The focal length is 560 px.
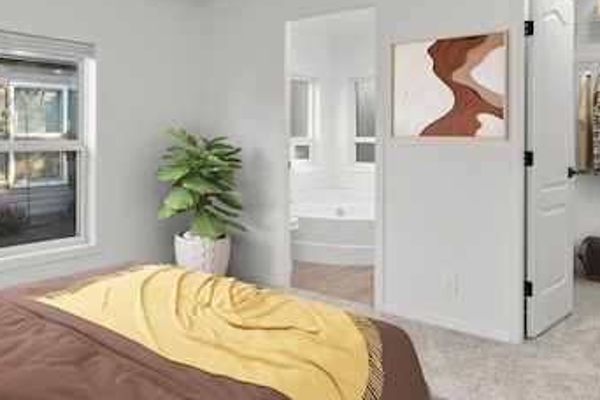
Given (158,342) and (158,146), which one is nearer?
(158,342)

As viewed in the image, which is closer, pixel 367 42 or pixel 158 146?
pixel 158 146

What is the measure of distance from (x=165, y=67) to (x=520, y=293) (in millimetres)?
2992

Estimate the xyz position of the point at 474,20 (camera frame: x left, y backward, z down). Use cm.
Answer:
(-104, -353, -110)

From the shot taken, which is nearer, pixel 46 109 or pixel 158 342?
pixel 158 342

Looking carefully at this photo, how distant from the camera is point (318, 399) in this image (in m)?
1.64

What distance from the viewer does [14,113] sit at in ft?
11.8

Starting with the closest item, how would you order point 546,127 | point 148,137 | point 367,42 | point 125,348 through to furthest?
point 125,348 < point 546,127 < point 148,137 < point 367,42

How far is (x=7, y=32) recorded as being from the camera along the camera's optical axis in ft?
11.0

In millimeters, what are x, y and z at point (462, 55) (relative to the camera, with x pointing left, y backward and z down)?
(-979, -3583, -900)

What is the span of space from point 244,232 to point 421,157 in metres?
1.59

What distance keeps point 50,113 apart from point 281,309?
2610 millimetres

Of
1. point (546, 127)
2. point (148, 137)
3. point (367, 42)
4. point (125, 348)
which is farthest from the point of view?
point (367, 42)

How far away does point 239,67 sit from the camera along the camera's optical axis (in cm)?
455

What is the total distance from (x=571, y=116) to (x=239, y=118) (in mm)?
2349

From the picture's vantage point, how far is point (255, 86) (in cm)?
447

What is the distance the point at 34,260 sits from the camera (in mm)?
3669

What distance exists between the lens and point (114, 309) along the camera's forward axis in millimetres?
2030

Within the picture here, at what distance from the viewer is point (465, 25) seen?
356 centimetres

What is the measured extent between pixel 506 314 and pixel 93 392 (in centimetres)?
278

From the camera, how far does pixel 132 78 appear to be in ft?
13.7

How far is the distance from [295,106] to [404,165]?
3.26m

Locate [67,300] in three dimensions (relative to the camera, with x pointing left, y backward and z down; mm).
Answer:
(900, -2117, 390)
